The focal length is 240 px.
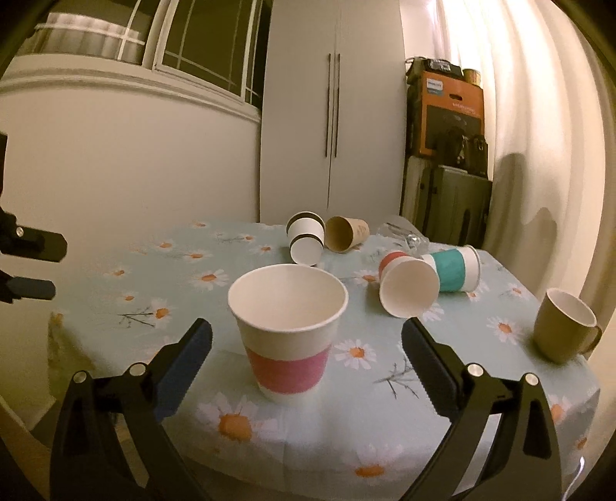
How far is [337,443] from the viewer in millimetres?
125

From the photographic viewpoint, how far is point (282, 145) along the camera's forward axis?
1512 mm

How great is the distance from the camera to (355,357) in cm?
20.7

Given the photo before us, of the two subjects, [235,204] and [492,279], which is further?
[235,204]

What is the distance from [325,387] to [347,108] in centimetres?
161.6

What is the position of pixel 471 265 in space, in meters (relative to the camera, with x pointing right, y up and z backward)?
(0.240, -0.013, -0.278)

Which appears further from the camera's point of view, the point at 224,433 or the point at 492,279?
the point at 492,279

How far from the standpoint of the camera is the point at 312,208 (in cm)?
164.0

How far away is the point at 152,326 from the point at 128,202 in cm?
63.0

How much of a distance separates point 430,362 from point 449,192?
114.7 centimetres

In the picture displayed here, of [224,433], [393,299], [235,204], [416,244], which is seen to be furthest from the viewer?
[235,204]

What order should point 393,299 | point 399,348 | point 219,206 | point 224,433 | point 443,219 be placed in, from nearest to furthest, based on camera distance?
point 224,433
point 399,348
point 393,299
point 443,219
point 219,206

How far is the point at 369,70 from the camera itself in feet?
3.907

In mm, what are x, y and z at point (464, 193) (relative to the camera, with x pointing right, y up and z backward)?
(779, 307, -928)

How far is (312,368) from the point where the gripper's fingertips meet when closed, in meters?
0.035

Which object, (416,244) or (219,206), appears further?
(219,206)

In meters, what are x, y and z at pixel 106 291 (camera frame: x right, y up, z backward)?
(-0.305, -0.054, -0.266)

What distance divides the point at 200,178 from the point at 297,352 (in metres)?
1.103

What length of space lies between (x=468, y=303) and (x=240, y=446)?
0.338 metres

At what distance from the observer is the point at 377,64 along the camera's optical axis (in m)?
1.159

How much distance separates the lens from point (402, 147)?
1.356 m

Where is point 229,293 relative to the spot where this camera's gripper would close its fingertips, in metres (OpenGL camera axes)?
(-0.046, 0.014, -0.008)

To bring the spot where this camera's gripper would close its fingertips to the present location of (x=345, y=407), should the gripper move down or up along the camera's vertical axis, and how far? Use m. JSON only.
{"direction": "down", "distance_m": 0.080}

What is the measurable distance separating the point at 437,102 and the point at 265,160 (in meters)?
1.210

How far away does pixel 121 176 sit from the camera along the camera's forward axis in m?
0.560

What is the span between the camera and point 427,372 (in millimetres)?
76

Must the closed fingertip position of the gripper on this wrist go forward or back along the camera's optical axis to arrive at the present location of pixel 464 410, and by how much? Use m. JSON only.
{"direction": "back", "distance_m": 0.084}
